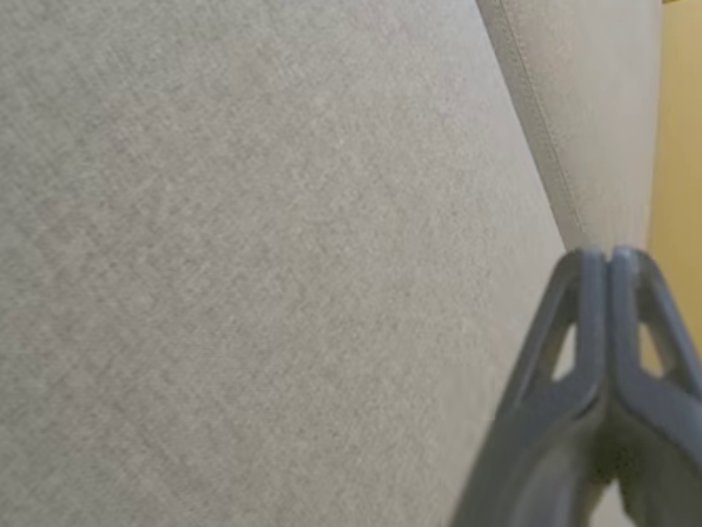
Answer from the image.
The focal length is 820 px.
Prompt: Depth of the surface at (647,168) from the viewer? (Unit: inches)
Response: 37.6

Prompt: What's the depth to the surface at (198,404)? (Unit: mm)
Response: 204

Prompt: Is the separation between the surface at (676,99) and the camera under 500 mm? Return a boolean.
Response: false

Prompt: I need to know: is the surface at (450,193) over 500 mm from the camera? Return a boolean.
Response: false

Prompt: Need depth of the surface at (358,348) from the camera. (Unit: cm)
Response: 25.7

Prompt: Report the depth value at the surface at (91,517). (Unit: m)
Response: 0.180

